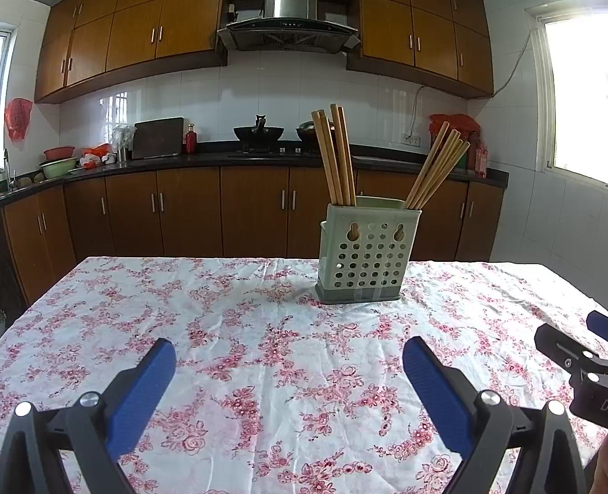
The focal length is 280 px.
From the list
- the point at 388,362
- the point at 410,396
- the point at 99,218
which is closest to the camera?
the point at 410,396

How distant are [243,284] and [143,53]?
1.85 meters

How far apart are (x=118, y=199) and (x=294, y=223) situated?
1.10 m

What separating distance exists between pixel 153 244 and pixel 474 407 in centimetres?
176.2

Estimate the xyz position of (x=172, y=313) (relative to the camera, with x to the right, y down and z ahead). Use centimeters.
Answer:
(-17.7, 8.8, 33.6)

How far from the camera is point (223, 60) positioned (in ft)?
5.26

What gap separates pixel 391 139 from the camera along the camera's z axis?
2010 millimetres

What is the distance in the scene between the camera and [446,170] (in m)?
0.33

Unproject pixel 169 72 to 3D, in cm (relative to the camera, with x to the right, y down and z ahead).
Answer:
(-100.6, -137.2, 163.9)

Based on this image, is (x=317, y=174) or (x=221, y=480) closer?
(x=221, y=480)

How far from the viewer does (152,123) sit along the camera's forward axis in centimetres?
172.1

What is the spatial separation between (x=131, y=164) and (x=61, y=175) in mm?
762

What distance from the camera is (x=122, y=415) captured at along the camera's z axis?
0.06 m

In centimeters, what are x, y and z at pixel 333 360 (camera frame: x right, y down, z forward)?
(3.3, 12.2, 28.1)

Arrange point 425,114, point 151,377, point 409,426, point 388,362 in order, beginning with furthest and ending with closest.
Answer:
point 425,114 > point 388,362 > point 409,426 > point 151,377

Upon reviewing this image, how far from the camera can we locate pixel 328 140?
27.5 centimetres

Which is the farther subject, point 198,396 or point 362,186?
point 362,186

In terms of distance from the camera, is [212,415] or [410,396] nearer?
[212,415]

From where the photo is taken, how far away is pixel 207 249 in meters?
1.58

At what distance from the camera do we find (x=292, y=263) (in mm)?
513

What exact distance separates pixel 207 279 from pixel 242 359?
0.648 feet

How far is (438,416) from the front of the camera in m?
0.07

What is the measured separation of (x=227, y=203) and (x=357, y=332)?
51.71 inches
